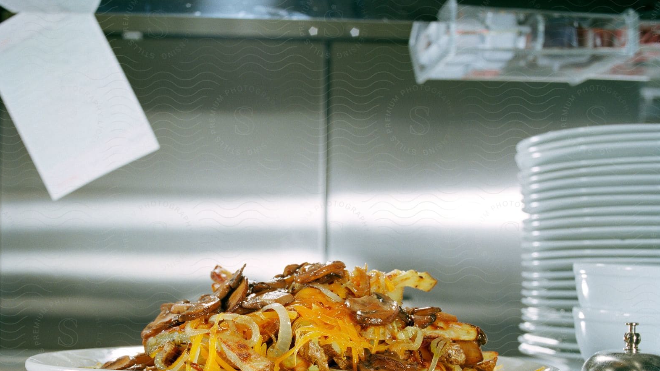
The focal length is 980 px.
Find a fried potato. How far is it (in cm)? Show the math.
Location: (452, 331)
Edges: (422, 328), (477, 332)
Size in pixels = sqrt((477 - 422)^2 + (332 - 328)^2) = 55 px
True size ≈ 3.3 cm
Depth = focal length * true size / size in pixels = 980 * 3.3 / 55 = 58.8 cm
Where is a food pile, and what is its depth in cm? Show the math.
Location: (311, 329)
Edges: (102, 366), (483, 332)
Size in pixels = sqrt((483 - 102)^2 + (366 - 332)^2) = 383 px
True size ≈ 23.1 cm
Depth = focal length * true size / size in pixels = 980 * 23.1 / 383 = 59.1 cm
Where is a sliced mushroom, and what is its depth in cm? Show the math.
Location: (386, 367)
Edges: (356, 365), (419, 369)
Size in pixels = sqrt((419 - 356)^2 + (369 - 365)^2) = 63 px
True size ≈ 3.5 cm
Depth = focal length * true size / size in pixels = 980 * 3.5 / 63 = 54.4 cm
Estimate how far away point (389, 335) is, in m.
0.586
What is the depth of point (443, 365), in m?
0.592
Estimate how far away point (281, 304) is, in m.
0.597
